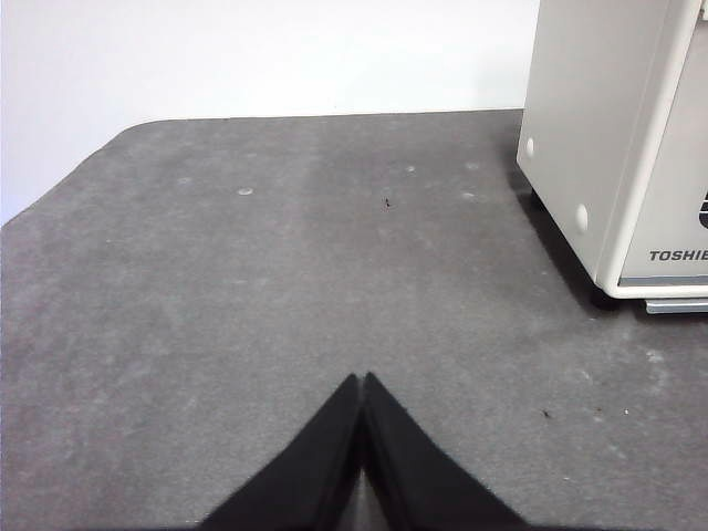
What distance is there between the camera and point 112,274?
38.7 centimetres

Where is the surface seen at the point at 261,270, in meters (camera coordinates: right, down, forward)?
(-0.077, 0.003, 0.385)

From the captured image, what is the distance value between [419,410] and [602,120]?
195 mm

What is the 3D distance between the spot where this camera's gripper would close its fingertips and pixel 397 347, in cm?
18.7

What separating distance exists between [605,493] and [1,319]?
38.1 centimetres

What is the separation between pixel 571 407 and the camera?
0.265 metres

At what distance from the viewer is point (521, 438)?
0.250m

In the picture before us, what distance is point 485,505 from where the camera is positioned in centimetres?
6.8

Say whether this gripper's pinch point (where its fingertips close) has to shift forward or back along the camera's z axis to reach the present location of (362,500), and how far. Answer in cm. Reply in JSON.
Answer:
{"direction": "forward", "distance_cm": 10.4}

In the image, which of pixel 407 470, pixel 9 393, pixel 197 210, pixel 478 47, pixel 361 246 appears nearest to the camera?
pixel 407 470

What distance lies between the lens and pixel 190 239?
16.86 inches

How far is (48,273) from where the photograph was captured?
391 millimetres

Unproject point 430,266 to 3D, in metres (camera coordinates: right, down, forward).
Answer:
(0.052, 0.000, 0.383)

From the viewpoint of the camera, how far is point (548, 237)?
0.412 m

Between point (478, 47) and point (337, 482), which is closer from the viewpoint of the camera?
point (337, 482)

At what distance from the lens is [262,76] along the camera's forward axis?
2.216 ft

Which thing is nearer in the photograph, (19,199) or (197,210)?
(197,210)

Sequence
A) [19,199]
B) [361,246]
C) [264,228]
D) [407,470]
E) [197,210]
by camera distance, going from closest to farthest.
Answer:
[407,470] < [361,246] < [264,228] < [197,210] < [19,199]

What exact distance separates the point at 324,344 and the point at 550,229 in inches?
8.89

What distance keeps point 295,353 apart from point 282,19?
49.6 cm

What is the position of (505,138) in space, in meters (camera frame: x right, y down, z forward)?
(0.171, -0.154, 0.607)

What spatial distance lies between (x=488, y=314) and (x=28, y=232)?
401 mm

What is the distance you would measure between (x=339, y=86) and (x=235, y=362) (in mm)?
490

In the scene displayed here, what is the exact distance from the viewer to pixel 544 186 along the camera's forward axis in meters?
0.391

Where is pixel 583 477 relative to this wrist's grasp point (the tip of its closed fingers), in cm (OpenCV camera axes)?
(10.0, 6.7, 10.9)

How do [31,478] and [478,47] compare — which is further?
[478,47]

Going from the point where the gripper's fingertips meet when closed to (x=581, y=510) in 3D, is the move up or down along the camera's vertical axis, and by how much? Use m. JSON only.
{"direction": "down", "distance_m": 0.076}
